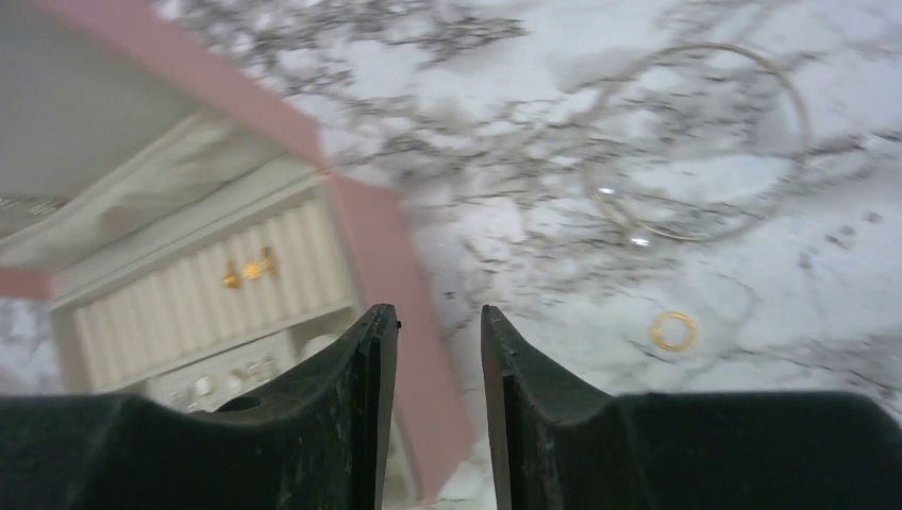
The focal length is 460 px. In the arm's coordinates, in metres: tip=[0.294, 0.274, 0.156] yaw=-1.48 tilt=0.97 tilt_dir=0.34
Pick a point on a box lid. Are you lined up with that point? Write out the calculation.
Box lid: at (139, 124)
Where the gripper would land if it went straight down: (526, 300)
Offset right in the image: about -0.137 m
Offset up in the image: about 0.081 m
Image right, in the arm's axes = (cos(yaw), sin(yaw)) = (cos(-1.48), sin(-1.48)) = (0.091, -0.996)
Image up, in the arm's axes = (-sin(yaw), cos(yaw)) = (0.996, 0.091)
Move = offset right * image right + offset up * image up = -0.137 * (0.091, -0.996) + 0.081 * (0.996, 0.091) = (0.068, 0.144) m
New position = tip + move = (0.294, 0.274) + (0.068, 0.144) = (0.362, 0.418) m
Length of the move = sqrt(0.068^2 + 0.144^2) = 0.159 m
Lined up (within 0.02 m)? 0.159 >= 0.02, so no
